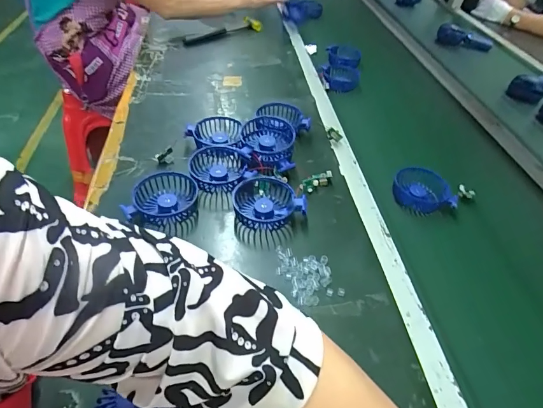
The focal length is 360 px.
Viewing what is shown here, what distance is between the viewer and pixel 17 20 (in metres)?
2.091

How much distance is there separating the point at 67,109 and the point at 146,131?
700 mm

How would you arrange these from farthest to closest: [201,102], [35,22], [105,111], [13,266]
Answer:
[105,111] > [35,22] > [201,102] > [13,266]

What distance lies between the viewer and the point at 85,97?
1069mm

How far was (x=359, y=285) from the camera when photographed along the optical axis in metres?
0.450

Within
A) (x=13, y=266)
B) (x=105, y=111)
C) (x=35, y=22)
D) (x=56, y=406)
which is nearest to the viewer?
(x=13, y=266)

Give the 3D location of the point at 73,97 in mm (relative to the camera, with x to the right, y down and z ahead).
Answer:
(-594, -318, 1084)

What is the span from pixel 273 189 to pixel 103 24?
0.794m

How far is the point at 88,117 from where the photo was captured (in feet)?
3.822

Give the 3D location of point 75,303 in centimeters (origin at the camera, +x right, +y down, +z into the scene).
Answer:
(-9.6, 4.8, 17.6)

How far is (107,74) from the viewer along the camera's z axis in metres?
1.054

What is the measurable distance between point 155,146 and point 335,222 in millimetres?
325

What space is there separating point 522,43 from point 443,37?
50.8 cm

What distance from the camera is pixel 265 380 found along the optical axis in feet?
0.766

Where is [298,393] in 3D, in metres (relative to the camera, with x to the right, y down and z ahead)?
(0.018, 0.125, 0.239)

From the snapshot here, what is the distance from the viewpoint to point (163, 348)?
0.211 metres

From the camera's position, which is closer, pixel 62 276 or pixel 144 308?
pixel 62 276

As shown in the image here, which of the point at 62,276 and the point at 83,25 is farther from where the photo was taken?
the point at 83,25

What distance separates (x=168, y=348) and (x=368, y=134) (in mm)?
997

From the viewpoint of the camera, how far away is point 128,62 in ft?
3.449

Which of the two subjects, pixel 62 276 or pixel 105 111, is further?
pixel 105 111

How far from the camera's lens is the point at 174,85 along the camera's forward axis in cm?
76.1

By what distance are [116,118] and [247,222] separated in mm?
339
